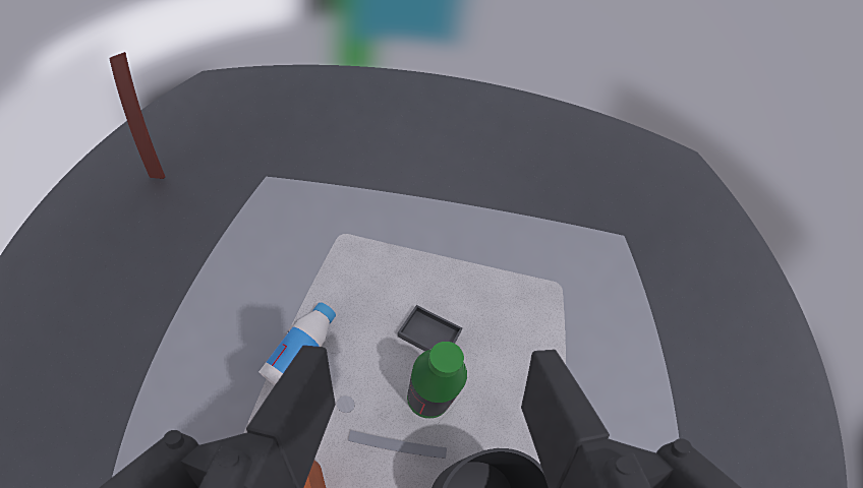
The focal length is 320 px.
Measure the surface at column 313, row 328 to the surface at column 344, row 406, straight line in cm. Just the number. 10.4
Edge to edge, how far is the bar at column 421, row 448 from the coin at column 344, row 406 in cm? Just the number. 2.3
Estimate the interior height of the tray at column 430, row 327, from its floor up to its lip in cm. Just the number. 1.1
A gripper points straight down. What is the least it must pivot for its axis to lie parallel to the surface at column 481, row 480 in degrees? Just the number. 90
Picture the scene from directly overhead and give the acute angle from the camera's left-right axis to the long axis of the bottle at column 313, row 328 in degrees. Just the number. 66
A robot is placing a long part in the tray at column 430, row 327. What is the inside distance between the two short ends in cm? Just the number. 6.8
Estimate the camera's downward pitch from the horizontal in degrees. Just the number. 47
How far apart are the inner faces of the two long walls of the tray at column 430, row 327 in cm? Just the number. 4.6
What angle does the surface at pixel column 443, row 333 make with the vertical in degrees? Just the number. 90
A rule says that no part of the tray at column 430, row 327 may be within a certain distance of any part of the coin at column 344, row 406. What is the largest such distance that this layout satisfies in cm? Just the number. 10.7
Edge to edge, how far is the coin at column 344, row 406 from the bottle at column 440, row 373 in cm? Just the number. 6.6
